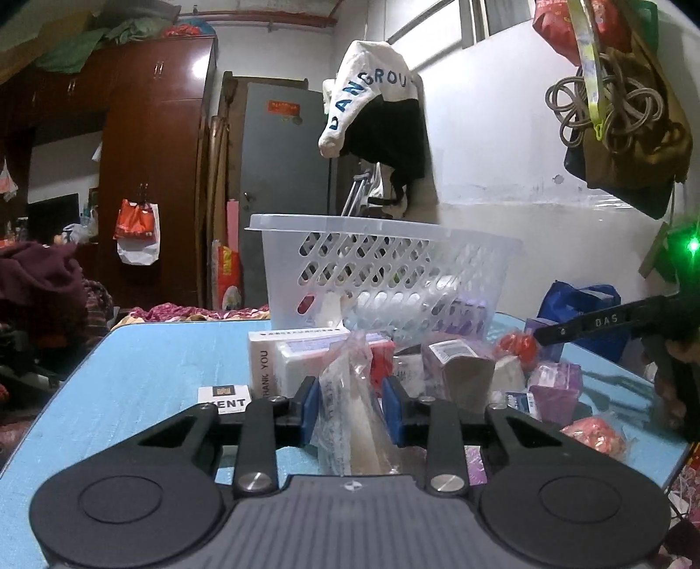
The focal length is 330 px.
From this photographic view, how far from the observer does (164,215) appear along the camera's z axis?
1944mm

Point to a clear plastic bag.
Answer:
[350, 412]

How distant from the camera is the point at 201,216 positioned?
7.104 feet

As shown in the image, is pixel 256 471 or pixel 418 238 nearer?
pixel 256 471

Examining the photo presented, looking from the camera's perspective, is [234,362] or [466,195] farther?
[466,195]

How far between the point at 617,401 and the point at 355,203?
181.2 cm

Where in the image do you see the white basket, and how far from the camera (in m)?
[385, 267], 0.288 m

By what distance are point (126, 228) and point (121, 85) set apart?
3.748 ft

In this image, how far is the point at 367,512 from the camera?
5.2cm

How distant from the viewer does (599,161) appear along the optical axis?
0.417m

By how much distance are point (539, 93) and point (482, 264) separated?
85.0cm

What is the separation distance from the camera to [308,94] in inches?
91.22

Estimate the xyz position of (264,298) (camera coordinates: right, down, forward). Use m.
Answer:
(-0.719, -0.099, 2.663)

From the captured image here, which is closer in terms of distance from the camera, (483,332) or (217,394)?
(217,394)

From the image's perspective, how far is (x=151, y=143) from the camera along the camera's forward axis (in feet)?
5.758

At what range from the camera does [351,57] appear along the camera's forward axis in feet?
3.465

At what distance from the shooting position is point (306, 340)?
0.647ft

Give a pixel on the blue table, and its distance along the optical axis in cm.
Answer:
[145,372], 23.8 cm

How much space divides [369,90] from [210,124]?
1.786m

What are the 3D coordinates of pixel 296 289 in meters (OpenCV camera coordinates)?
(-0.048, -0.019, 0.287)
